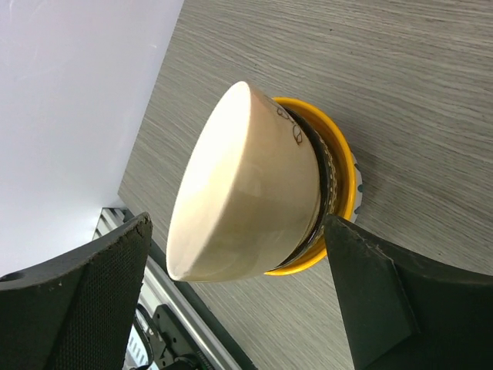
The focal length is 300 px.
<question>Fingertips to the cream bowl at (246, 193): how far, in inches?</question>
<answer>1.0 inches.</answer>
